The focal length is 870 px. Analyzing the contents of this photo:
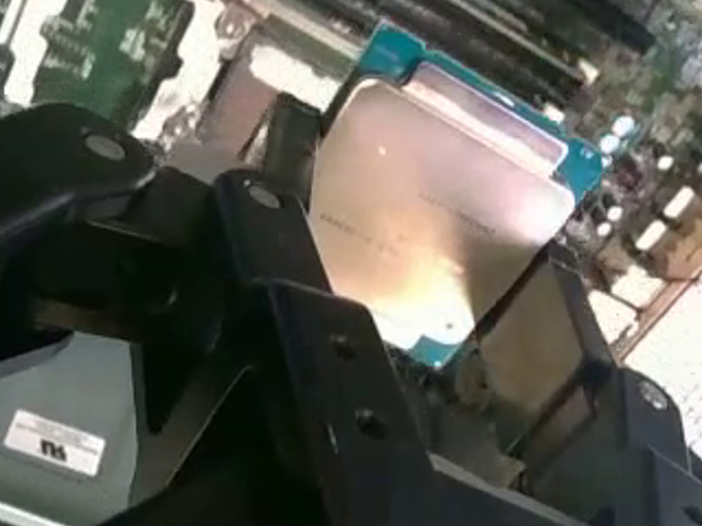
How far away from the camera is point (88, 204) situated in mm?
98

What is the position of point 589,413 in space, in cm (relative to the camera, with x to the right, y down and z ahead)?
(3.2, 2.0, 11.7)

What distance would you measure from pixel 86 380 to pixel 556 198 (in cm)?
22.4

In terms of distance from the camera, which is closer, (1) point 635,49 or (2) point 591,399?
(2) point 591,399

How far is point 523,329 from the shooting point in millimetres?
143

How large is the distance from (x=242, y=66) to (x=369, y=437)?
27.0 cm

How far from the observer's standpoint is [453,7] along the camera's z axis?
0.312 m

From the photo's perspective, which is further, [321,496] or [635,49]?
[635,49]

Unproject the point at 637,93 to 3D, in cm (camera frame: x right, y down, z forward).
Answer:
(11.2, -6.7, 33.3)

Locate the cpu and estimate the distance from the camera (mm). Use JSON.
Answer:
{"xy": [424, 213], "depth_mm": 137}

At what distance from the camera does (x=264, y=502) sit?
7.7cm

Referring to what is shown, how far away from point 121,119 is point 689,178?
0.749ft

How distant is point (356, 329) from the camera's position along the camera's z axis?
91 millimetres

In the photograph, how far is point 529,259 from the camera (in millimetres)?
143

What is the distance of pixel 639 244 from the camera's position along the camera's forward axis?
350mm

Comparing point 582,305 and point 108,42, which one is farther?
point 108,42

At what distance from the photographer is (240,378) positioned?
9.0cm

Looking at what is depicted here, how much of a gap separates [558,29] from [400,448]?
273 millimetres
